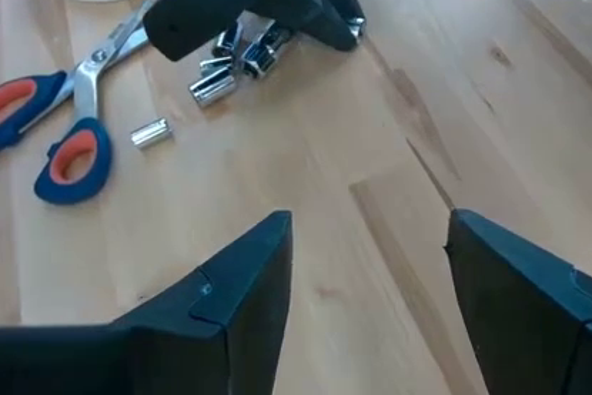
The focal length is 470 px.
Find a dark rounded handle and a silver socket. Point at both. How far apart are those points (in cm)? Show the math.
Dark rounded handle: at (64, 190), depth ≈ 25.7 cm
Silver socket: at (153, 133), depth ≈ 27.9 cm
Gap across the image ≈ 5.2 cm
Depth gap = 27.9 − 25.7 = 2.2 cm
Straight-line distance = √(gap across the image² + depth gap²) = √(5.2² + 2.2²) = 5.6 cm
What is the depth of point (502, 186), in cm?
25.5
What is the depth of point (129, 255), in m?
0.24
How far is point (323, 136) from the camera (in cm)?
27.8
